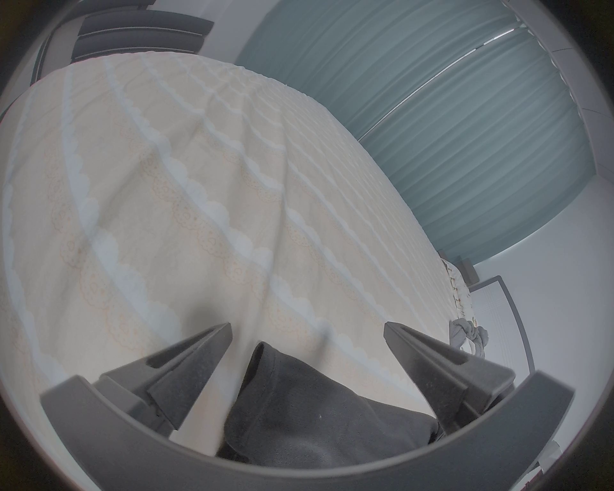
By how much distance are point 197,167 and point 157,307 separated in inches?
4.60

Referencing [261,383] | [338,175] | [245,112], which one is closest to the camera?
[261,383]

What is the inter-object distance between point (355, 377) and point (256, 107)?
0.440 meters

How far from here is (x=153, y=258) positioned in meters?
0.077

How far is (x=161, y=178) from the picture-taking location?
0.096m

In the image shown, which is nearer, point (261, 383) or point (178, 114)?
point (261, 383)

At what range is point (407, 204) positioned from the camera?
4.446 ft

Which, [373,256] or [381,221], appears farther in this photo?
[381,221]

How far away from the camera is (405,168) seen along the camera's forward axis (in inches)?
47.56

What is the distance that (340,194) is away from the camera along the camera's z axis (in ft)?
0.934

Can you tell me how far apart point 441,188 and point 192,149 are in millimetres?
1703

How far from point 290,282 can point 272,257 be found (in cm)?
2.6

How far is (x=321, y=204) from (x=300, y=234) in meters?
0.075

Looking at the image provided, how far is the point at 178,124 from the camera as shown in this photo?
0.122 metres

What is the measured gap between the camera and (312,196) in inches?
8.73

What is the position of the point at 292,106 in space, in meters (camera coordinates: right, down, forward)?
(-0.042, -0.415, 0.405)

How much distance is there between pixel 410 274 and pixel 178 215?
0.438m

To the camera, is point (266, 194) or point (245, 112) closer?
point (266, 194)

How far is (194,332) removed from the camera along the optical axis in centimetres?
7.6

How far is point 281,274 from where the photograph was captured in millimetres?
135

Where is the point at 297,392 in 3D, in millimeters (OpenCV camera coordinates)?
(-6, 95, 85)

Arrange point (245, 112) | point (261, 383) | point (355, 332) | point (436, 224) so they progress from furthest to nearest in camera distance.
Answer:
point (436, 224)
point (245, 112)
point (355, 332)
point (261, 383)

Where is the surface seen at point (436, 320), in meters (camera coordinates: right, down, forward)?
(0.385, 0.220, 0.385)
